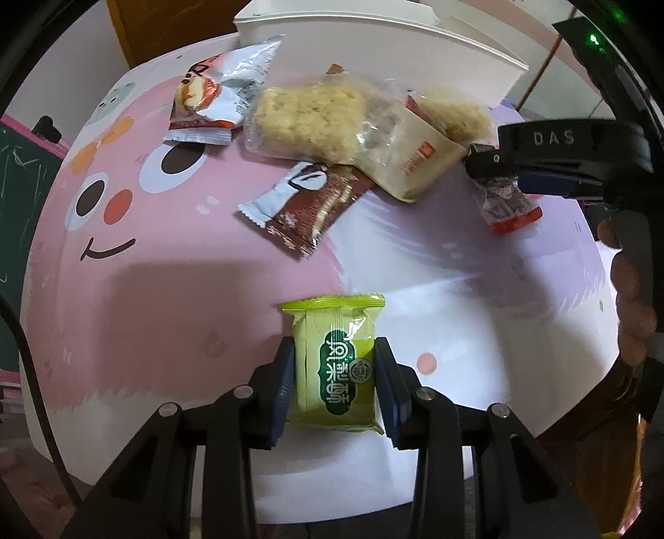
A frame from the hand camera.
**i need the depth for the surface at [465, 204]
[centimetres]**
Approximately 16.2 centimetres.

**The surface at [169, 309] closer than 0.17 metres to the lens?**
yes

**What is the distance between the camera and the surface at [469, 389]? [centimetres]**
Around 12.3 centimetres.

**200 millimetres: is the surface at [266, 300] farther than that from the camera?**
no

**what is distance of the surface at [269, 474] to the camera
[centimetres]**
10.4 centimetres or so.

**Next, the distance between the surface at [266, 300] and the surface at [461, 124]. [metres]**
It's about 0.205 metres.

